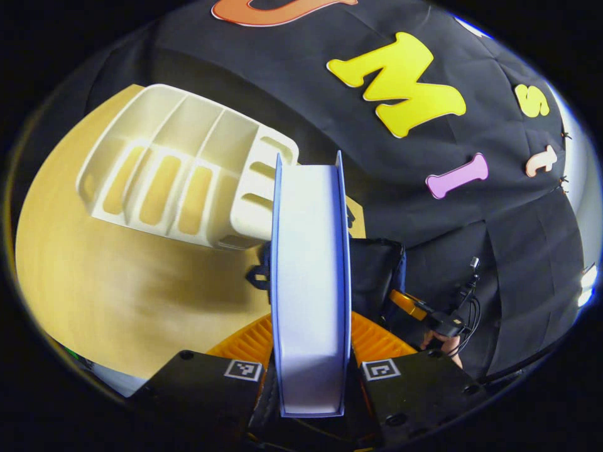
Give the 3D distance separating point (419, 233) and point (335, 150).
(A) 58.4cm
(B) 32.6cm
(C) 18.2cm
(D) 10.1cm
A

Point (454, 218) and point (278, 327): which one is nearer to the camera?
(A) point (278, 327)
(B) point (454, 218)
A

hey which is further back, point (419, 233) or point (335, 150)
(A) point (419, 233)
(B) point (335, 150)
A

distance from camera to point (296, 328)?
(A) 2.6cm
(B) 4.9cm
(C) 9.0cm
C

